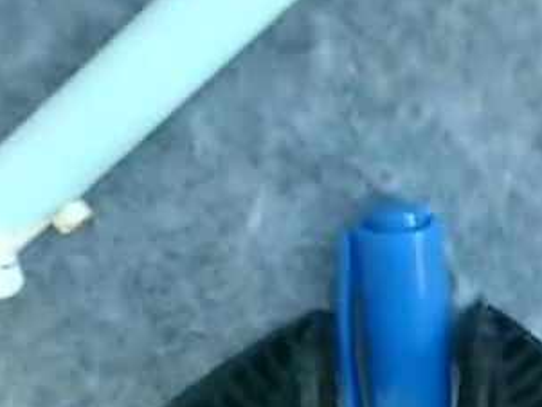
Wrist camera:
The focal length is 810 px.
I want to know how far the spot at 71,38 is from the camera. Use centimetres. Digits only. 12
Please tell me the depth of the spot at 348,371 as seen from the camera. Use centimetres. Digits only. 11
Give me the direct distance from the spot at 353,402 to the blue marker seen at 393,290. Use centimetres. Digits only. 2
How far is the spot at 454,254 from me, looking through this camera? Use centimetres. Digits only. 12
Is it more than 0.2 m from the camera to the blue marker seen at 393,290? no
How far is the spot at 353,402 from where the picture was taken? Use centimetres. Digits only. 11
